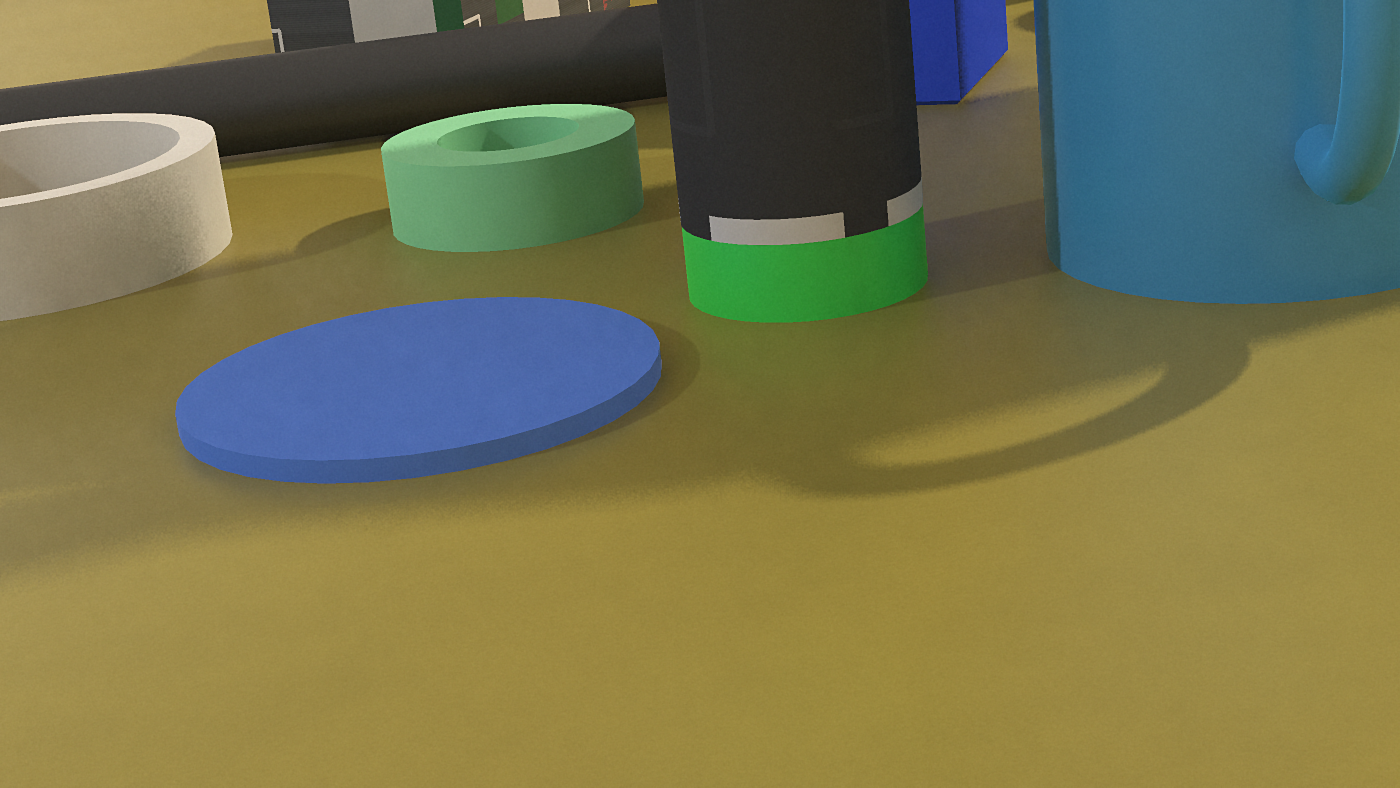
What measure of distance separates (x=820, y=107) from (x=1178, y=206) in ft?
0.22

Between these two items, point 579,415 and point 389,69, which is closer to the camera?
point 579,415

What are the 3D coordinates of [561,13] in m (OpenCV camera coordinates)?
(-0.043, -0.118, 0.714)

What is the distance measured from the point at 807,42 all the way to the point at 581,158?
9.7 centimetres

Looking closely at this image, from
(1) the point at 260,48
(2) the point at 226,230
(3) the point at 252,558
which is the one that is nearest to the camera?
(3) the point at 252,558

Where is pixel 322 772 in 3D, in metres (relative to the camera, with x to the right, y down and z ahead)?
(-0.045, 0.046, 0.277)

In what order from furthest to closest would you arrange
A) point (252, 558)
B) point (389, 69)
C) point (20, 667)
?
point (389, 69) → point (252, 558) → point (20, 667)

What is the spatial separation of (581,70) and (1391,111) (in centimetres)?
28.4

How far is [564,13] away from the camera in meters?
0.72

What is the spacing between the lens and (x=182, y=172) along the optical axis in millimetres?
500

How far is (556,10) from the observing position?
710mm

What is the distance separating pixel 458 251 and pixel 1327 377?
20.0 cm

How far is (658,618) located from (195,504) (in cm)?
9.6

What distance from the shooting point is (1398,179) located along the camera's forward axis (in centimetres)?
40.3

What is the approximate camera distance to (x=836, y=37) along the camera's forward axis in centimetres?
41.0

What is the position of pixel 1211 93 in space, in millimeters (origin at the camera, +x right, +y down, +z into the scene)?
(89, -52, 399)

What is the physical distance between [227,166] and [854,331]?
242 millimetres

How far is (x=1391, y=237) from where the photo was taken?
1.332 ft

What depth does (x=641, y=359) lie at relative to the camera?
0.40 m

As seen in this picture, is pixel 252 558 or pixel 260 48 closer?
pixel 252 558

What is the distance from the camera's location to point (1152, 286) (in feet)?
1.37

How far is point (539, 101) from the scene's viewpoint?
610 mm

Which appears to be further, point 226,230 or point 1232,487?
point 226,230
